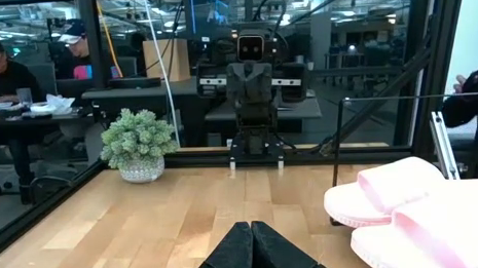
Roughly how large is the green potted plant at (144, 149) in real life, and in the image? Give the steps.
Real span ≈ 12.7 cm
Endpoints: (110, 126), (164, 163)
Span in the image = √((164 − 110)² + (163 − 126)²) = 65 px
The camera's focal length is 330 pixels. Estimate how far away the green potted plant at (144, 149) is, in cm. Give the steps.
Depth = focal length × real span / span in the image = 330 × 12.7 / 65 = 64.5 cm
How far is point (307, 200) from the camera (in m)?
0.575
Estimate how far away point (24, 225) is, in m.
0.516
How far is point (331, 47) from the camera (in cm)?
336.4
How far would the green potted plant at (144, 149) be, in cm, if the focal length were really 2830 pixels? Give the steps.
Depth = focal length × real span / span in the image = 2830 × 12.7 / 65 = 552.9 cm
